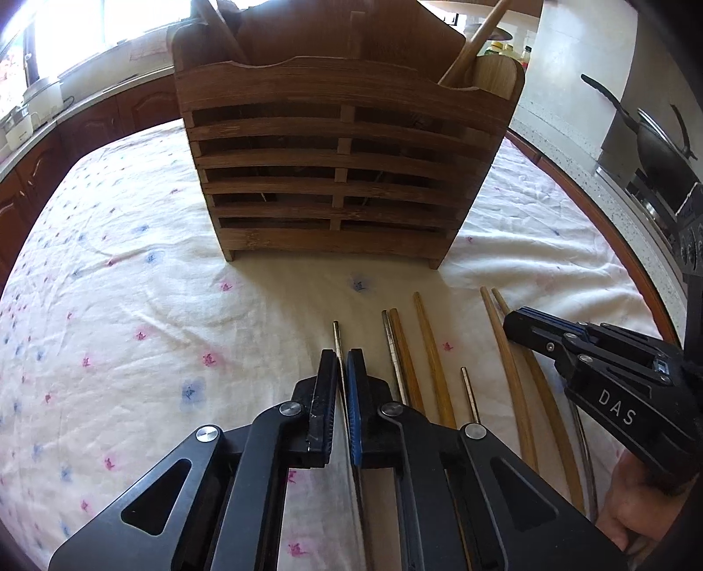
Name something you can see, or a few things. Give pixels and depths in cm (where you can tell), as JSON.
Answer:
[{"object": "flowered tablecloth", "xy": [132, 285], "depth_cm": 13.8}, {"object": "wok", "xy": [650, 135]}, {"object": "wooden spoon handle", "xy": [474, 39]}, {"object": "thin metal chopstick", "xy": [336, 338], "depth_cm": 13.3}, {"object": "slatted wooden utensil holder", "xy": [342, 176], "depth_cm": 11.7}]

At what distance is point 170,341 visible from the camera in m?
0.122

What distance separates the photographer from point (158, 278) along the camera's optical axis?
0.144m

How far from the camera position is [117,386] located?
0.101 meters

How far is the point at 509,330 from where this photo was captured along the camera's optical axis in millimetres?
141

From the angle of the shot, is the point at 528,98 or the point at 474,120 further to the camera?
the point at 528,98

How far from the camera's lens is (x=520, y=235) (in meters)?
0.204

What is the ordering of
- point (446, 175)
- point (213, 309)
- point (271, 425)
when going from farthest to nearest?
point (213, 309) > point (446, 175) > point (271, 425)

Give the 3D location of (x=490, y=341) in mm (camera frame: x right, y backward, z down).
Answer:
(90, -141, 31)

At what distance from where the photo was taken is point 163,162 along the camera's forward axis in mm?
229

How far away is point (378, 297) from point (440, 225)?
54 millimetres

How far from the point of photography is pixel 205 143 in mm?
98

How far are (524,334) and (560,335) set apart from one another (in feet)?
0.081

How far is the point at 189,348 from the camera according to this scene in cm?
12.2

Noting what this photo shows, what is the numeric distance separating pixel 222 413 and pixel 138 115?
1.253m

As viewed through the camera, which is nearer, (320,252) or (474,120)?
(474,120)

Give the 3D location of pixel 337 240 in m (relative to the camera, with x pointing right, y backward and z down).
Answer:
(-0.001, -0.151, -0.027)

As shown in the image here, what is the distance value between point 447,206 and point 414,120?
0.173 feet
